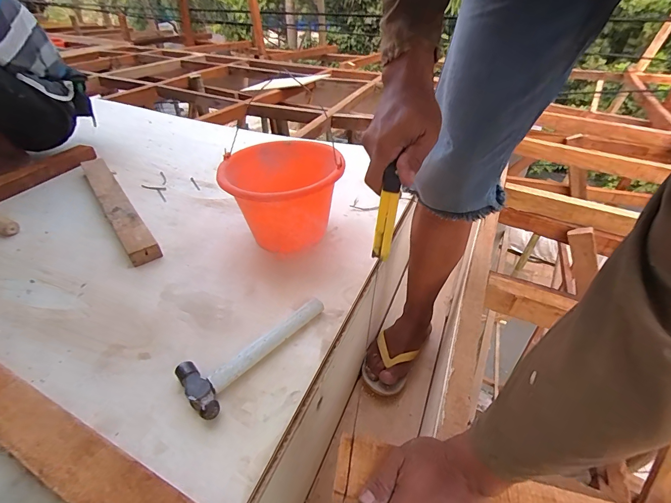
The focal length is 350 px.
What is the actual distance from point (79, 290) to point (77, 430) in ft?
1.101

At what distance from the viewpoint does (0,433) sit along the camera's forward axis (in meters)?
0.385

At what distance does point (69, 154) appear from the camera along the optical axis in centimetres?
103.7

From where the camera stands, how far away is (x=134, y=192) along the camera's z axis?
2.981ft

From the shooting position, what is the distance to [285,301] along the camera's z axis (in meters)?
0.594

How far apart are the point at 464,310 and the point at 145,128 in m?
1.334

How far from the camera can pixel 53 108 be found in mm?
974

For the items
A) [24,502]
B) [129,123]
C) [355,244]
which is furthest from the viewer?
[129,123]

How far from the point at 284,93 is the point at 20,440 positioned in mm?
1974

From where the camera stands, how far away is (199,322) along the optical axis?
22.32 inches

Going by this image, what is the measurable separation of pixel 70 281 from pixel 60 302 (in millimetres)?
55

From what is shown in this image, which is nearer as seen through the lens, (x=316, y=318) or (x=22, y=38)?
(x=316, y=318)

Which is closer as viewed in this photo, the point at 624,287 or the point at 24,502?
the point at 624,287

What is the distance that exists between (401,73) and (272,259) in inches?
16.91

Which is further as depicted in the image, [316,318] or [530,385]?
[316,318]

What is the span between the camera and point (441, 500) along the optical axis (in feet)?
1.054

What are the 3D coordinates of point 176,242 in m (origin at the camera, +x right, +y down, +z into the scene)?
(-0.338, -0.019, 0.732)

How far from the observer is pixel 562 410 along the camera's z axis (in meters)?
0.224

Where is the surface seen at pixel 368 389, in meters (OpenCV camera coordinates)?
(0.069, 0.291, 0.726)

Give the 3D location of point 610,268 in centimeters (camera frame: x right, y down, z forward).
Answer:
(17.1, 1.1, 21.5)

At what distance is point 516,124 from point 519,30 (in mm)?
118

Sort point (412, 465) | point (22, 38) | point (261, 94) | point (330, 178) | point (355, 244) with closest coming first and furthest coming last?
point (412, 465)
point (330, 178)
point (355, 244)
point (22, 38)
point (261, 94)

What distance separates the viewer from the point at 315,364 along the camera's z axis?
48.9cm
